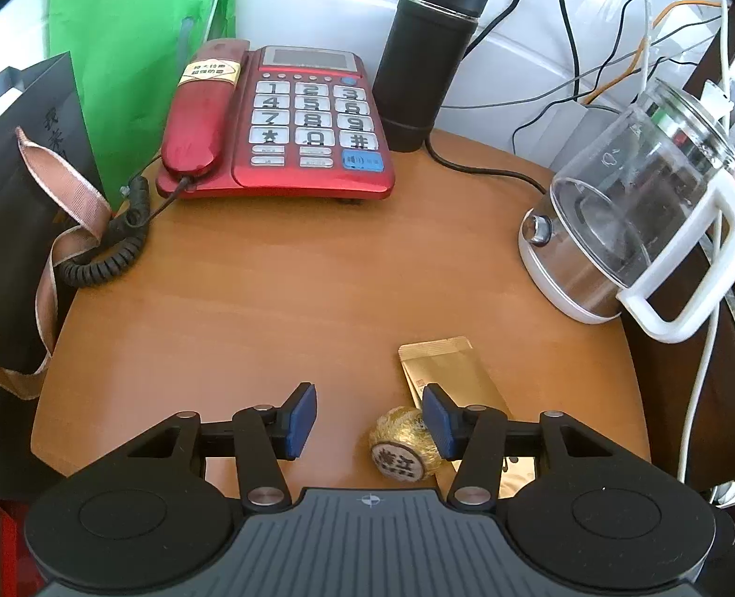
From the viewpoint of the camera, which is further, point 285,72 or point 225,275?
point 285,72

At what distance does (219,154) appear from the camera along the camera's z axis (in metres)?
0.201

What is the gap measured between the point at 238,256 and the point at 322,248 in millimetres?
57

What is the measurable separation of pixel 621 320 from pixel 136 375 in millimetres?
410

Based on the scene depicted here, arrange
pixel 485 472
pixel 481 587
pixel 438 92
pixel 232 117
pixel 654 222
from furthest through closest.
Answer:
pixel 438 92 → pixel 232 117 → pixel 654 222 → pixel 485 472 → pixel 481 587

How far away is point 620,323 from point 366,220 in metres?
0.267

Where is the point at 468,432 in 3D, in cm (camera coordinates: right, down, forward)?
(3.0, 4.0, 9.6)

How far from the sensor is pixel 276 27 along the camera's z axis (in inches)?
11.20

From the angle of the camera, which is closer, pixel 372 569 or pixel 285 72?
pixel 372 569

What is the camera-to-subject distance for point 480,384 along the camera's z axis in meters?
0.187

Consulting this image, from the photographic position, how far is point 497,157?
1.235 ft

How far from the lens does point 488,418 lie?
0.303 feet

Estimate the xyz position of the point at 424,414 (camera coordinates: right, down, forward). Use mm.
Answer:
(22, 45, 130)

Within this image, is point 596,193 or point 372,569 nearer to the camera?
point 372,569

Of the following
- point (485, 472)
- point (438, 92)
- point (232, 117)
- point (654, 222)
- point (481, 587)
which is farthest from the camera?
point (438, 92)

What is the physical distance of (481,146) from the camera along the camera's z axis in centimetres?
37.8

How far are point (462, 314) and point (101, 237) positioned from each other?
0.776 ft

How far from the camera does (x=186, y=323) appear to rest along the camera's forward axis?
18.2 centimetres

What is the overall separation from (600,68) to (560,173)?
0.623 feet

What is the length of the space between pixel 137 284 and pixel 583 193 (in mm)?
320

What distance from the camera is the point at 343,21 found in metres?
0.288

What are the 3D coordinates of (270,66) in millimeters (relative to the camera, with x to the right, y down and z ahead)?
(-89, -214, 262)

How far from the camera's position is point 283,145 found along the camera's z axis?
0.225m
